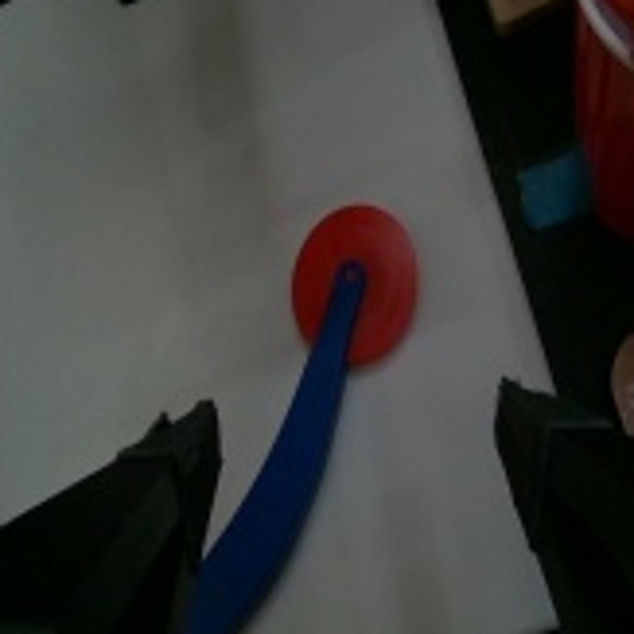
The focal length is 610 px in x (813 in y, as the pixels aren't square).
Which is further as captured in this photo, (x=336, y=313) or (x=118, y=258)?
(x=118, y=258)

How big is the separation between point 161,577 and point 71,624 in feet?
0.143

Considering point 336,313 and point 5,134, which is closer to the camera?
point 336,313

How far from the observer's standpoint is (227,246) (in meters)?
0.311

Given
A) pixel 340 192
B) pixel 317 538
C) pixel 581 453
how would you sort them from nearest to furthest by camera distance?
pixel 581 453 → pixel 317 538 → pixel 340 192

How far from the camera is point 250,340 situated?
0.295 metres

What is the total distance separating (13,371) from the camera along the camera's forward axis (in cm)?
32.7

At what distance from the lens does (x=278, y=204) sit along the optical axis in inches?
12.21

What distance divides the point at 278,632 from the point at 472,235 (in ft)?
0.516

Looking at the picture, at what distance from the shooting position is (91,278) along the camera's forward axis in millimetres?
329

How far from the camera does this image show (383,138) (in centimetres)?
30.4

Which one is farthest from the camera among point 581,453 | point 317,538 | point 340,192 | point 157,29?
point 157,29

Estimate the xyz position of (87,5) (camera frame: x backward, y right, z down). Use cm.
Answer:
(-38.2, -14.1, -14.3)

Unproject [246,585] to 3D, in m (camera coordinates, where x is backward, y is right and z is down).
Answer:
(-0.253, -0.029, 0.084)

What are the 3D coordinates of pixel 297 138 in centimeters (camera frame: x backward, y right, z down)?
(-31.7, -1.0, -6.9)

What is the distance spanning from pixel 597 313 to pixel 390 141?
0.373ft

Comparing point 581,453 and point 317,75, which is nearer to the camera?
point 581,453

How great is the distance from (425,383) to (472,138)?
0.093 meters

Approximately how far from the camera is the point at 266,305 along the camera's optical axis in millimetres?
297

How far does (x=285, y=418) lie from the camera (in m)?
0.267

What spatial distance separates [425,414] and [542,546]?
141 millimetres

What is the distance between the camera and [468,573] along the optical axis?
0.243 m

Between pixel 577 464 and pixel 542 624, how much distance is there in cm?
14.8
